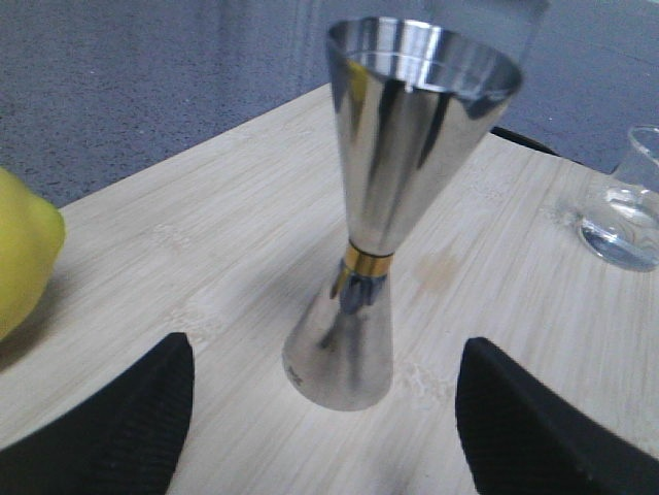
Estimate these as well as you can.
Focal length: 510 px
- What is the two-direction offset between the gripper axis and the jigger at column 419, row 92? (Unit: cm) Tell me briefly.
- Move the gripper 1.8cm to the right and 6.1cm up.
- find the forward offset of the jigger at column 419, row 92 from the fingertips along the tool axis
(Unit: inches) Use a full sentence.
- Projected onto the approach axis, the distance from the fingertips to the jigger at column 419, row 92 comes to 0.2in.
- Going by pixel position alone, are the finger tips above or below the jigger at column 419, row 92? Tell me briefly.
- The finger tips appear below the jigger at column 419, row 92 in the image.
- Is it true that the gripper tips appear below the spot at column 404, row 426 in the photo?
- No.
